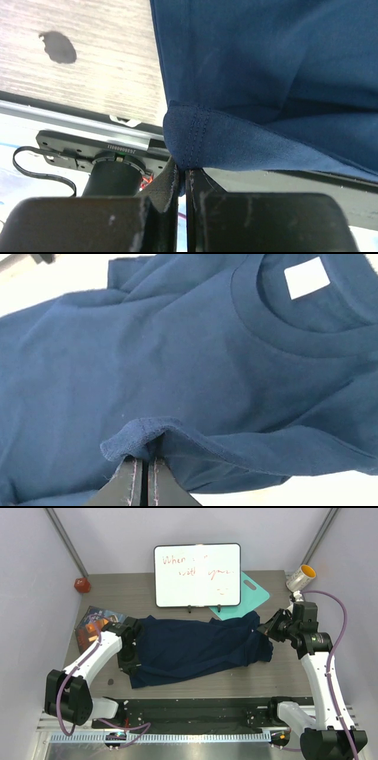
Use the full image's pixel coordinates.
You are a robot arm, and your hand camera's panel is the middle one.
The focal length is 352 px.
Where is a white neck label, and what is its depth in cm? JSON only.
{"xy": [307, 277], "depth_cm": 29.2}
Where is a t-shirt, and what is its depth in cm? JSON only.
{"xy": [135, 365], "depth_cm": 37.8}
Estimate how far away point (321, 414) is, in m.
0.291
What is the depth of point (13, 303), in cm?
51.3
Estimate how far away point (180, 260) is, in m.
0.333
